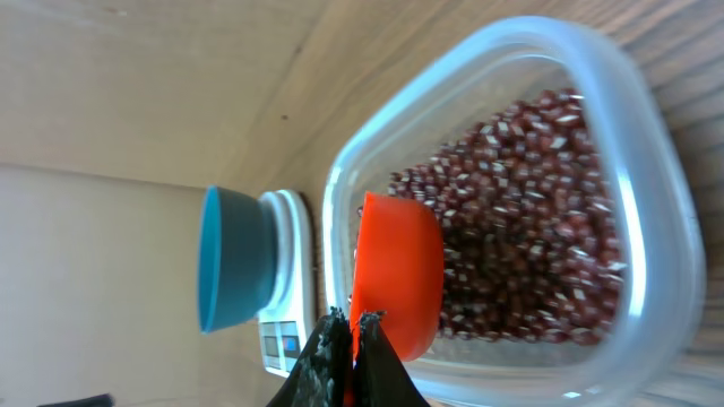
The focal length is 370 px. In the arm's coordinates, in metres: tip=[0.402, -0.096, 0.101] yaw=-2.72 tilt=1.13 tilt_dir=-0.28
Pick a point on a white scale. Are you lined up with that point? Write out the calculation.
White scale: pixel (287, 312)
Spot straight below the gripper: (547, 318)
Error right in the picture ≈ -0.312 m
Error up in the picture ≈ -0.026 m
Picture right, in the arm's axes = (cos(yaw), sin(yaw)) = (cos(-2.72), sin(-2.72)) = (-0.912, -0.409)
Picture up, in the arm's axes = (-sin(yaw), cos(yaw)) = (0.409, -0.912)
Move = error right · picture right + error up · picture up = -0.312 · (-0.912, -0.409) + (-0.026) · (0.409, -0.912) = (0.274, 0.151) m
Target = tip + move = (0.402, -0.096) + (0.274, 0.151) = (0.676, 0.055) m
Length of the move = √(0.274² + 0.151²) = 0.313 m
Lined up (within 0.02 m)? 0.313 ≥ 0.02, so no
